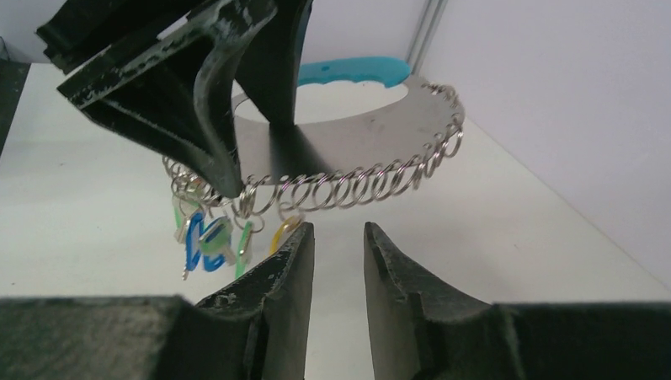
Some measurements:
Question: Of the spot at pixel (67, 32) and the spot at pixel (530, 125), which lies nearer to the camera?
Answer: the spot at pixel (67, 32)

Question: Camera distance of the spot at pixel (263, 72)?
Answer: approx. 18.9 centimeters

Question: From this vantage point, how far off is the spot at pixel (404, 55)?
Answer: approx. 80.0 centimeters

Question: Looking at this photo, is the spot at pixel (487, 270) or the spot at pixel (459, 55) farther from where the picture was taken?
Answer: the spot at pixel (459, 55)

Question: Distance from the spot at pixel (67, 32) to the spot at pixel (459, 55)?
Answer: approx. 69.5 centimeters

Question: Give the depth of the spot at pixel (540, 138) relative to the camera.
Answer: approx. 57.0 centimeters

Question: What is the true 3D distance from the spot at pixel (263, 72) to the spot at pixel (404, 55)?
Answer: approx. 68.3 centimeters

